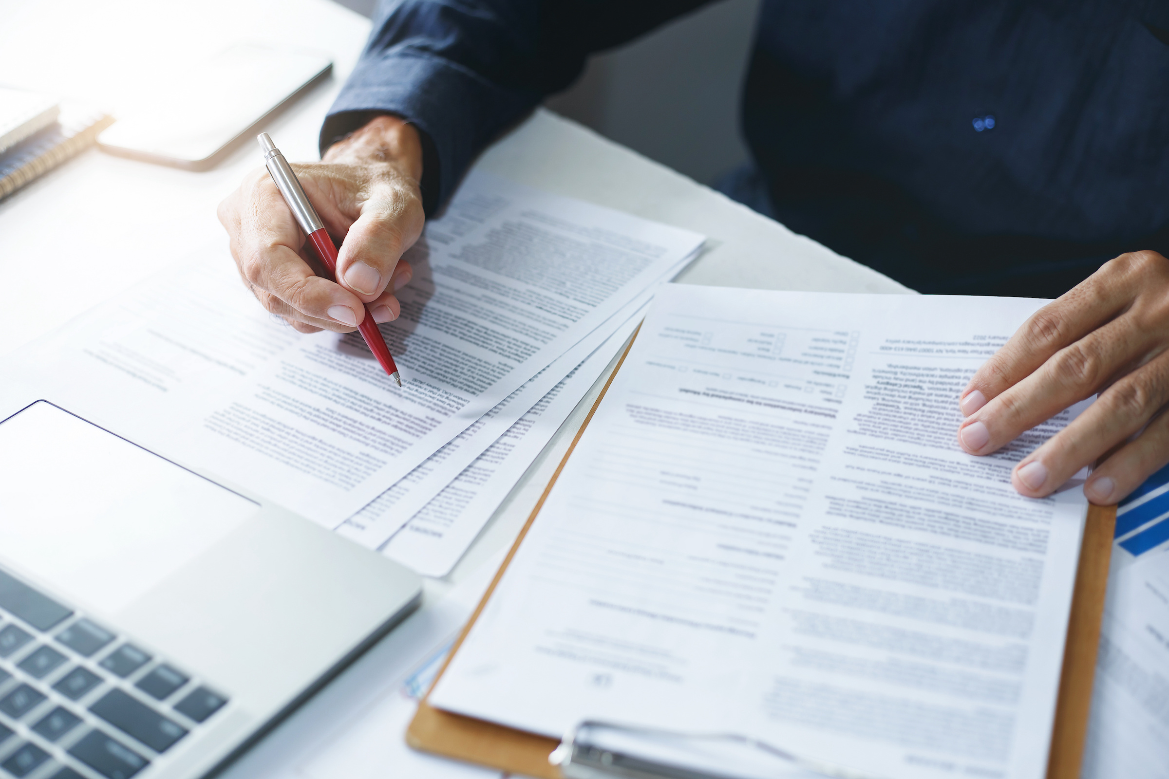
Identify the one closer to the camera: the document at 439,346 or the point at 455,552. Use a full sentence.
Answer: Between the document at 439,346 and the point at 455,552, the one more in the foreground is the point at 455,552.
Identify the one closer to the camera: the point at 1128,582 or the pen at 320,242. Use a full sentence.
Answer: Between the point at 1128,582 and the pen at 320,242, the one more in the foreground is the point at 1128,582.
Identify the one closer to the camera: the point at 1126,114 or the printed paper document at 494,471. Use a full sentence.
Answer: Between the point at 1126,114 and the printed paper document at 494,471, the one more in the foreground is the printed paper document at 494,471.
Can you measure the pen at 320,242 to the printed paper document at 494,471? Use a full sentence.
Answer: The estimated distance from the printed paper document at 494,471 to the pen at 320,242 is 0.150 m.
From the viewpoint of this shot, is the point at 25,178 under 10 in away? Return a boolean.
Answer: false
